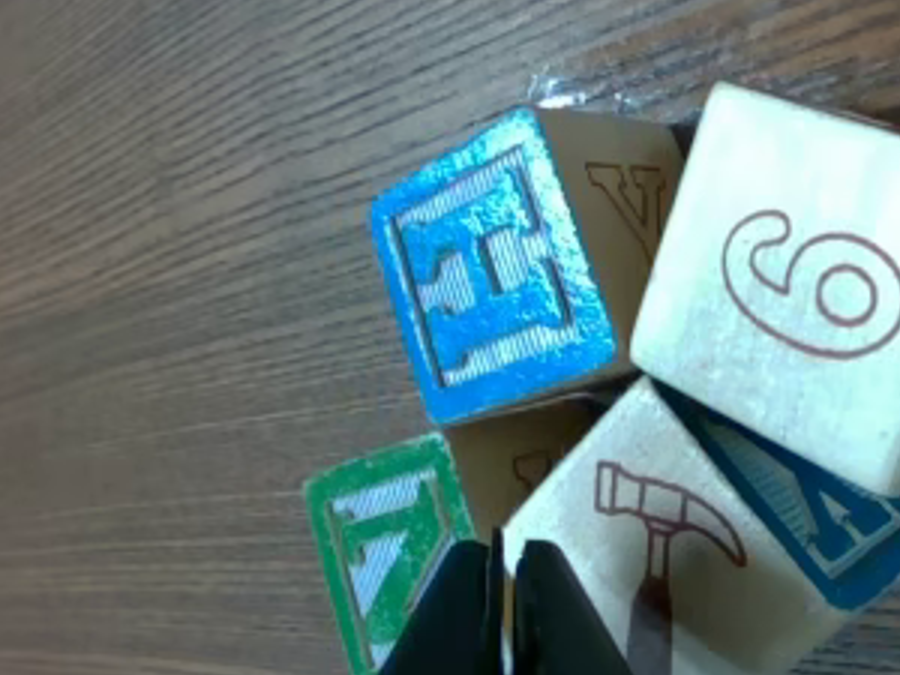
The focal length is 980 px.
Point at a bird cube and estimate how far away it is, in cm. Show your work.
Location: (859, 250)
Opposite edges: (798, 451), (898, 134)
Apparent span = sqrt((898 - 798)**2 + (451 - 134)**2) = 332 px
Actual span ~ 3.0 cm
Depth = focal length * actual span / apparent span = 980 * 3.0 / 332 = 8.9 cm
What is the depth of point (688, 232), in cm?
9.6
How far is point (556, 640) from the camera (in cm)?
7.1
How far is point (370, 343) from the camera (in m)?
0.169
